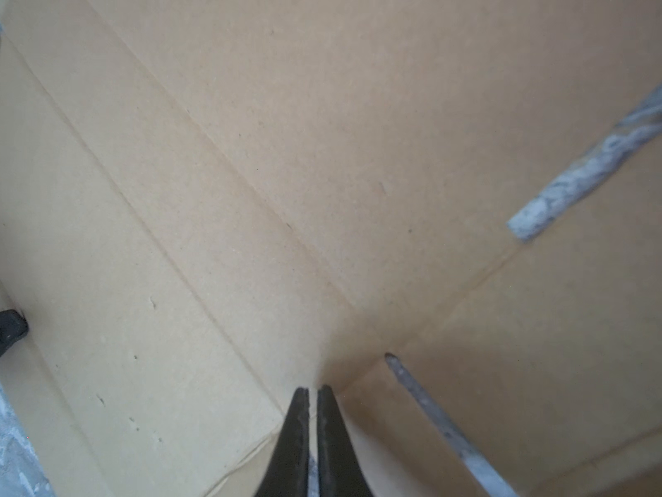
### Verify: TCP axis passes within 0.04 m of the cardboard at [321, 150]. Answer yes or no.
No

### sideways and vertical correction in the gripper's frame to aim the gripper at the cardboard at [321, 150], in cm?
Right 0.5 cm and up 7.1 cm

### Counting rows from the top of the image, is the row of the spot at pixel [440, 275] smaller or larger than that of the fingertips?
Smaller

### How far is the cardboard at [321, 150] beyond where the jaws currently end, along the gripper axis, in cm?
3.9 cm

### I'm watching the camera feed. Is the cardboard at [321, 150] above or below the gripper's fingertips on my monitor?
Above

